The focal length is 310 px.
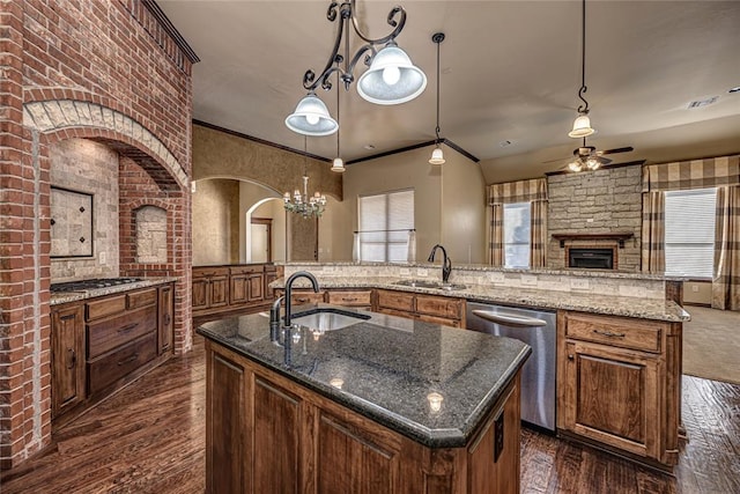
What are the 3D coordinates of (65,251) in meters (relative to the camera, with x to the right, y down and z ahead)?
(-2.75, 0.04, 2.81)

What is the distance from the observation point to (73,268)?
2895mm

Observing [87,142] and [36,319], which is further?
[87,142]

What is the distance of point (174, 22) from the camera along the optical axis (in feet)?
9.36

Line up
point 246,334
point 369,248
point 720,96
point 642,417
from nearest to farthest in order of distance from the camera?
point 246,334 → point 642,417 → point 720,96 → point 369,248

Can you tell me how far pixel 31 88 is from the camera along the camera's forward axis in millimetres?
1835

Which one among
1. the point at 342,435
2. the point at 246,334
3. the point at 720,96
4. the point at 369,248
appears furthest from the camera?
the point at 369,248

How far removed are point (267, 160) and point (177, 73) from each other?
2.64 metres

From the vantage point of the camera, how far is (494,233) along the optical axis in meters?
7.72

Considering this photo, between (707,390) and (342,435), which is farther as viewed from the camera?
(707,390)

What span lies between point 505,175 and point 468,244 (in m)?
1.97

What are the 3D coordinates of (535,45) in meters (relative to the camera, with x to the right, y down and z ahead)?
(1.66, -2.01, 3.11)

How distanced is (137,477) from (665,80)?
623cm

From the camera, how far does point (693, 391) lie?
286 cm

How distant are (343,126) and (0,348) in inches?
181

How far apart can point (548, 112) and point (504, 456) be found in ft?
16.7

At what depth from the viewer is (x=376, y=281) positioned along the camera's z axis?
3.46 m

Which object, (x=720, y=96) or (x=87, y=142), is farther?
(x=720, y=96)

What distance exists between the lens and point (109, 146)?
120 inches

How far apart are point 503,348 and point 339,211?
652 cm

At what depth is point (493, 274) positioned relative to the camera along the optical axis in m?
3.08

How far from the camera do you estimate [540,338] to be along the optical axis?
219cm

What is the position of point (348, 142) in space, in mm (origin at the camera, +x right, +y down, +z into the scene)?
(-414, -2012, 6008)
